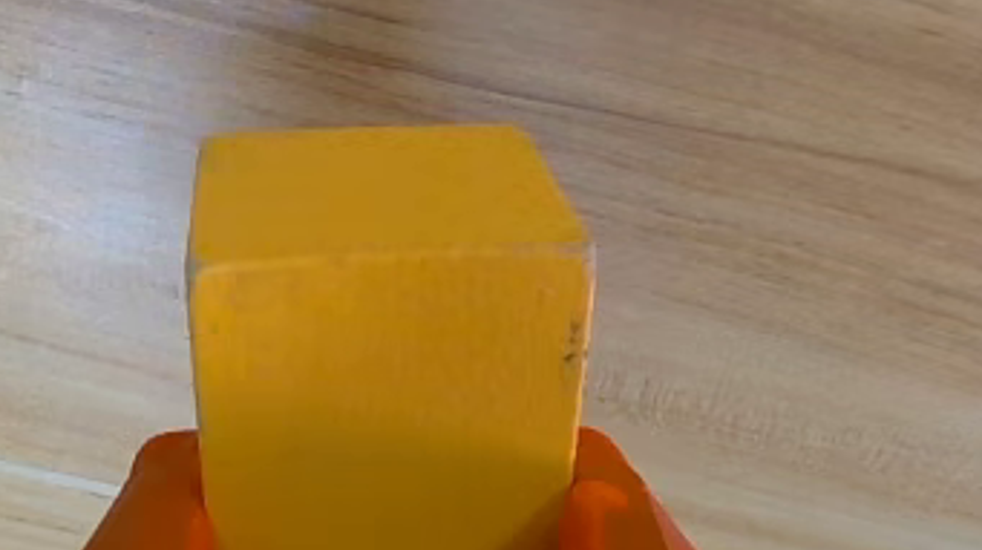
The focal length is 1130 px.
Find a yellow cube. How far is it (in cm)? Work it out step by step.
Location: (390, 280)
Edge pixels: (195, 367), (586, 349)
Apparent span = √((586 - 195)² + (367 - 349)²) = 391 px
True span ≈ 4.0 cm
Distance from the camera = focal length · true span / apparent span = 1130 · 4.0 / 391 = 11.6 cm
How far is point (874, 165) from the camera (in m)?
0.21
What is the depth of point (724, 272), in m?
0.22
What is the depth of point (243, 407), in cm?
11.7
